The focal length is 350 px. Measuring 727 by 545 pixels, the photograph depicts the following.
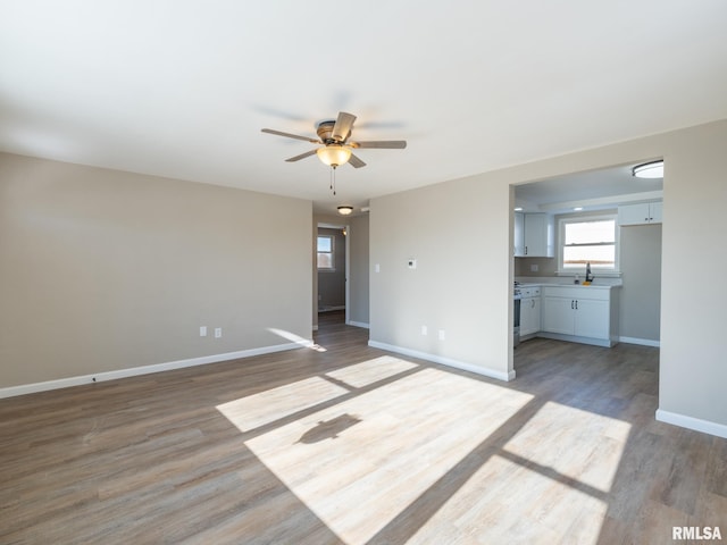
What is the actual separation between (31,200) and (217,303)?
2.17 metres

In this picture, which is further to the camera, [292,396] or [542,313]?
[542,313]

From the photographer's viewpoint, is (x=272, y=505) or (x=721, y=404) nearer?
(x=272, y=505)

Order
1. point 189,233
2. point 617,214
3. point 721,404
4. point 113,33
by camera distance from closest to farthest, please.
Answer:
point 113,33
point 721,404
point 189,233
point 617,214

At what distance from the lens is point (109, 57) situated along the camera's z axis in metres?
1.85

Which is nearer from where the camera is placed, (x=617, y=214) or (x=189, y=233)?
(x=189, y=233)

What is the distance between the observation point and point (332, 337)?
20.4 ft

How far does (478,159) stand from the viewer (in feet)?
11.7

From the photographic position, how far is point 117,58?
73.1 inches

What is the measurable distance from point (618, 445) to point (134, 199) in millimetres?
5218

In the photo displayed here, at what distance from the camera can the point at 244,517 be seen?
1789 millimetres

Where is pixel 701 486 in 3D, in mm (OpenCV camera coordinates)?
(1965, 1245, 2029)

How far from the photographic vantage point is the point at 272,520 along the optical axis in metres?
1.77

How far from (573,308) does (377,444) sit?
4714mm

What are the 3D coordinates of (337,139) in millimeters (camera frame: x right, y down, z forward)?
(-179, -935, 2445)

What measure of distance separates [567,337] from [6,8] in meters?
7.02

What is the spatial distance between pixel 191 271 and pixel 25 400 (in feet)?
6.51

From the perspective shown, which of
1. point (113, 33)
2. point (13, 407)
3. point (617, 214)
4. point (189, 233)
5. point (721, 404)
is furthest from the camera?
point (617, 214)

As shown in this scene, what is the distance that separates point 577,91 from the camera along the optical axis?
2180 mm

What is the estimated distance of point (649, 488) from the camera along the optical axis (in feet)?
6.58

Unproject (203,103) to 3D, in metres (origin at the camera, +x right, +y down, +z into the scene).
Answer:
(-1.08, -1.14, 2.36)

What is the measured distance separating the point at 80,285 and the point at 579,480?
4.81 metres

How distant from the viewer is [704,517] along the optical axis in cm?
179
